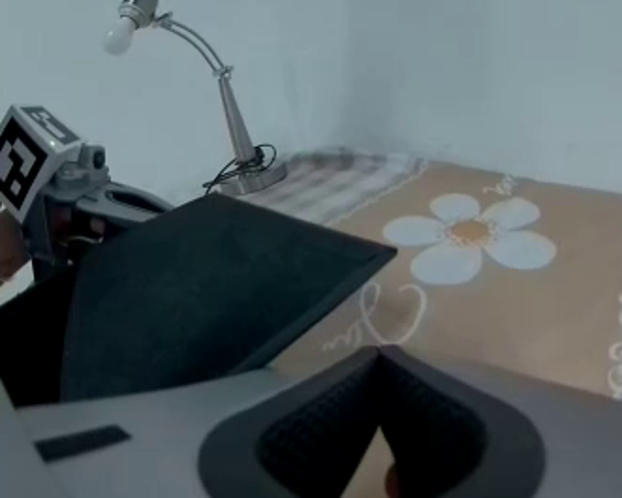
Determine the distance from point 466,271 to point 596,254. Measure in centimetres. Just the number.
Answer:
11.9
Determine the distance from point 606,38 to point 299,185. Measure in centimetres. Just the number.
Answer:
52.4
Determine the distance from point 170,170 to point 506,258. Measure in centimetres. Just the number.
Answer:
80.4
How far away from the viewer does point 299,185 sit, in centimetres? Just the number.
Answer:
53.5
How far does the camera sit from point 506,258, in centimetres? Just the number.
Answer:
20.6
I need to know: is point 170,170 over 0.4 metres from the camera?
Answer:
yes
